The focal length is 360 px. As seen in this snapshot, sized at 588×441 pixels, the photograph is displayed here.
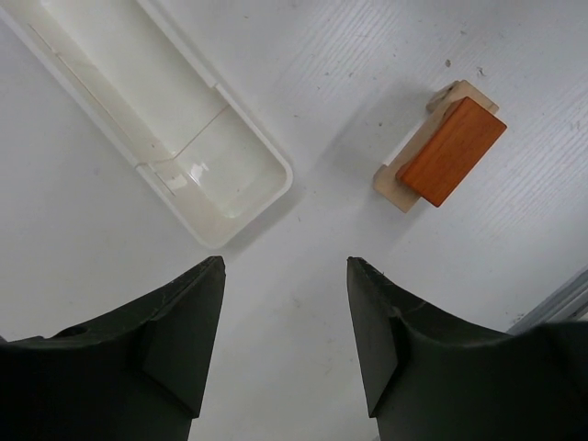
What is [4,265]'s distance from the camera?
0.399 m

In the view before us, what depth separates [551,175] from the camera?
29.7 centimetres

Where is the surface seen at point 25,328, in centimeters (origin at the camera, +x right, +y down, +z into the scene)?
(-31.6, 12.0, 41.5)

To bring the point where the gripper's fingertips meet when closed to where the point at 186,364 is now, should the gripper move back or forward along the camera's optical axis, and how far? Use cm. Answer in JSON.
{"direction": "back", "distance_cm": 4.6}

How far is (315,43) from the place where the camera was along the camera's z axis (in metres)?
0.302

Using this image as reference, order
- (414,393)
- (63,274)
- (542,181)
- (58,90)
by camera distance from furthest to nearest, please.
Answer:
1. (63,274)
2. (58,90)
3. (542,181)
4. (414,393)

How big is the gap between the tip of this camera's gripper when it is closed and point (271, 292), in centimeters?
21.6

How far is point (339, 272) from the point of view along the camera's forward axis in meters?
0.344

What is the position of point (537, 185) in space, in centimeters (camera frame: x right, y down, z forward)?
(20.3, -3.4, 30.1)

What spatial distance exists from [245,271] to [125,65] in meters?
0.222

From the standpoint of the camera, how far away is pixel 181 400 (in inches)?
3.88

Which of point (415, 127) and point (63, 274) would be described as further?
point (63, 274)

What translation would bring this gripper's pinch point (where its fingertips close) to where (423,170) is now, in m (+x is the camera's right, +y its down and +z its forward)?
(0.081, -0.049, 0.063)

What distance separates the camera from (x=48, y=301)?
0.401 m

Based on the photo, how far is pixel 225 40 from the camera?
312mm

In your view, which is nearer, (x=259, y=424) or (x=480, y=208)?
(x=480, y=208)

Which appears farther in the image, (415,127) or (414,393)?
(415,127)

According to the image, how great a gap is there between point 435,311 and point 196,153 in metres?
0.293

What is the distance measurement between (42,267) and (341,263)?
32.7 centimetres

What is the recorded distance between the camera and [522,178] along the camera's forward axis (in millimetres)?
301

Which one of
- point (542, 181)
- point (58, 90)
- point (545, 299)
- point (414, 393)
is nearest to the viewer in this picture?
point (414, 393)

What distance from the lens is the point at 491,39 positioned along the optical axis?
0.926 ft

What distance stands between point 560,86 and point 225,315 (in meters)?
0.360

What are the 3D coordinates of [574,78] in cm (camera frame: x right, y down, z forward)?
(21.9, -11.6, 28.0)

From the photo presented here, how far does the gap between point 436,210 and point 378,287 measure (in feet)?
0.775

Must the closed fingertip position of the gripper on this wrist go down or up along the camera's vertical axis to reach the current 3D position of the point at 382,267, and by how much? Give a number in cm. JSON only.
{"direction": "down", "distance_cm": 2.3}

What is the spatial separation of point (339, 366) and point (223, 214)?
19.2 centimetres
